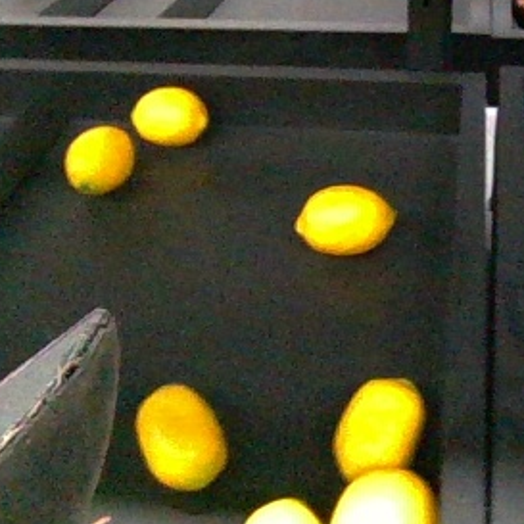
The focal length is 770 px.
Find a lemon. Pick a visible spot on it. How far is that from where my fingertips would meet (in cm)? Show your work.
Where the fingertips would meet: pixel (428, 344), depth: about 10.0 cm
Lemon: pixel (183, 446), depth: about 51.6 cm
Forward = object depth - fingertip depth = 51.6 - 10.0 = 41.6 cm
Right of the fingertips: about -13.4 cm
Down from the fingertips: about 16.3 cm
Total distance = sqrt(forward^2 + right^2 + down^2) = sqrt(41.6^2 + (-13.4)^2 + 16.3^2) = 46.6 cm
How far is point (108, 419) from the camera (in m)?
0.096
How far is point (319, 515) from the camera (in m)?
0.517
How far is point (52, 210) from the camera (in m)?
0.812
